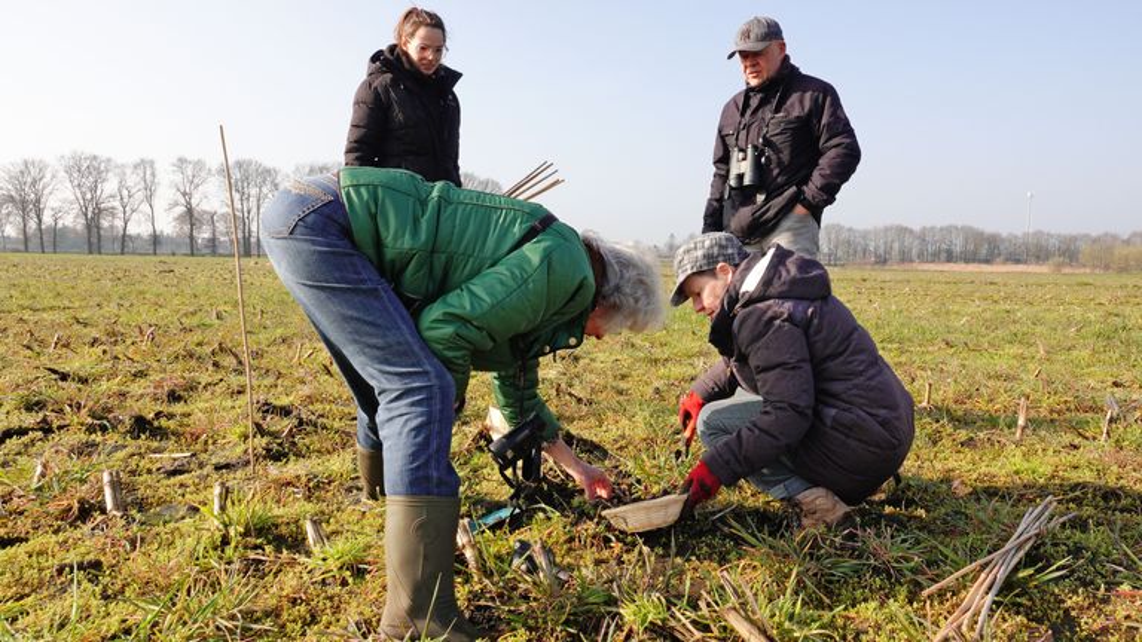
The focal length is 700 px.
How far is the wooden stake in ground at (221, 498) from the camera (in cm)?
301.6
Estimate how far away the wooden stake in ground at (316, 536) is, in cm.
283.1
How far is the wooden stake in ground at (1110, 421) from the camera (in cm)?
426.4
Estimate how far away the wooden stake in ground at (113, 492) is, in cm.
309.4
